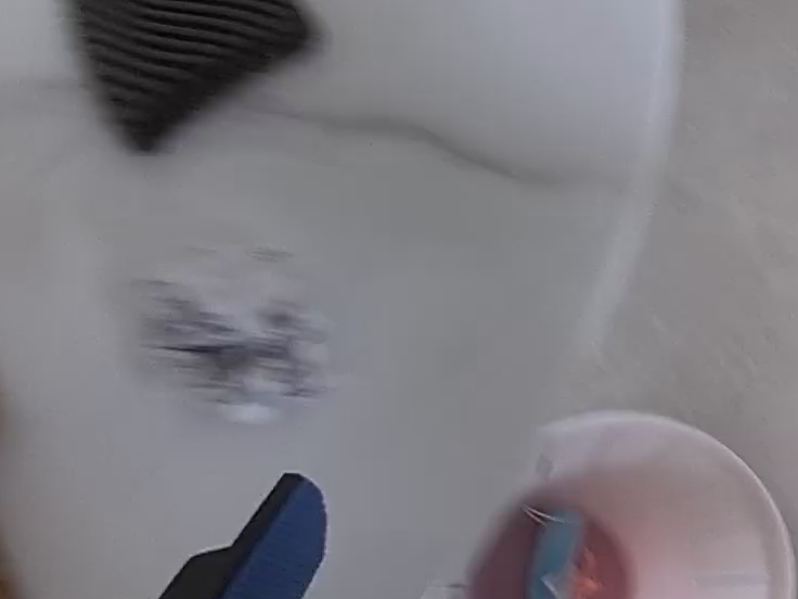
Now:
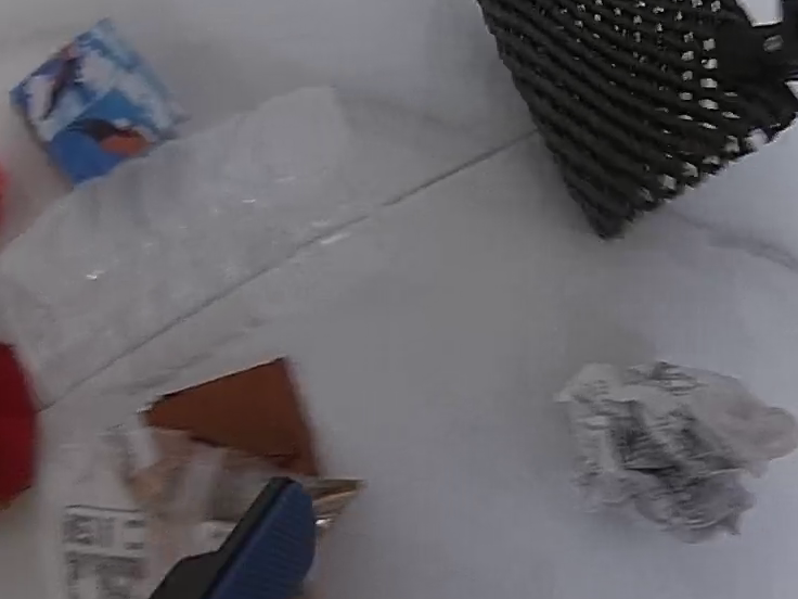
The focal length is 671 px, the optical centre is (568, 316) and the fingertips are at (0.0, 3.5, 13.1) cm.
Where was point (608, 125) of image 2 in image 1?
[149, 66]
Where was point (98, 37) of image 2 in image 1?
out of view
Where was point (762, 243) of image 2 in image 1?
[394, 125]
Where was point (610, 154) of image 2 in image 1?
[154, 88]
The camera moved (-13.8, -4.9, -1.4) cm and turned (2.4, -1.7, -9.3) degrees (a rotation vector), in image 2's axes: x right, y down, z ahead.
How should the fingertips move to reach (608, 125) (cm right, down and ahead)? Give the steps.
In image 1: (149, 66)
Lens distortion: too large to triangulate
Depth by eye ≈ 22.8 cm
Right of the camera ≈ 1.4 cm
Down from the camera ≈ -6.7 cm
From the fingertips = (right, down, depth) − fingertips = (1.4, -6.7, 22.8) − (0.0, 3.5, 13.1) = (1.4, -10.2, 9.7) cm
Between the fingers? no
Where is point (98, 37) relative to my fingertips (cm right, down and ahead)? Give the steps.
In image 1: out of view, so can't triangulate
Depth by eye ≈ 19.3 cm
Right of the camera ≈ -18.0 cm
Down from the camera ≈ -10.7 cm
From the fingertips = (right, down, depth) − fingertips = (-18.0, -10.7, 19.3) − (0.0, 3.5, 13.1) = (-18.0, -14.2, 6.2) cm
Between the fingers? no
